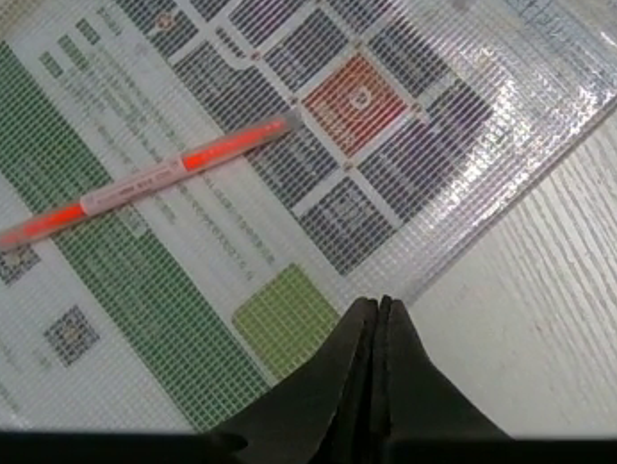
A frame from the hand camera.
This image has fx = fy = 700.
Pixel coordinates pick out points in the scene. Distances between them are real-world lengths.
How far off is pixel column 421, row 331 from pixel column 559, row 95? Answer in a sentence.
The direct distance between pixel column 559, row 95 and pixel column 421, row 331 works out to 11.2 centimetres.
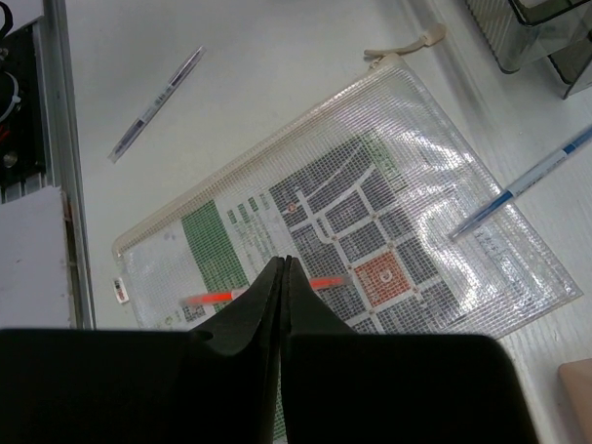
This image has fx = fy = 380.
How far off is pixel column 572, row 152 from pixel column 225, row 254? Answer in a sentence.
The direct distance between pixel column 225, row 254 and pixel column 572, row 152 works out to 28.5 centimetres.
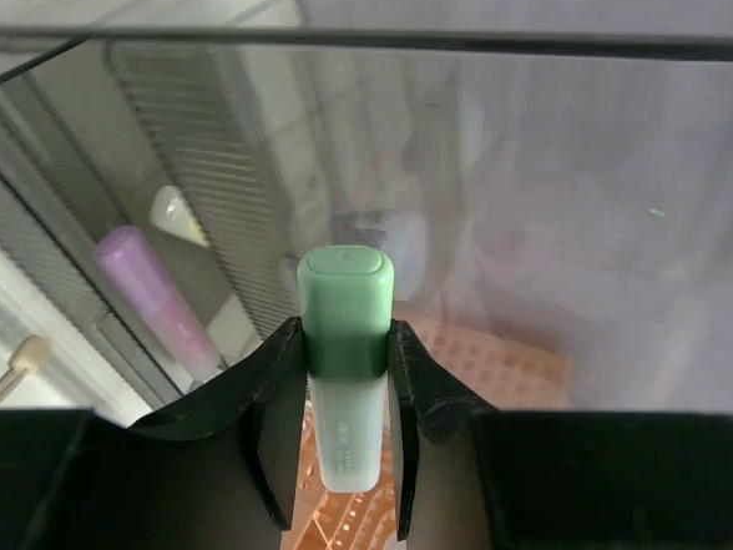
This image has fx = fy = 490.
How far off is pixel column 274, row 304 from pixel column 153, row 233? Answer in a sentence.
The direct distance between pixel column 153, row 233 and pixel column 274, row 304 works out to 7.5 centimetres.
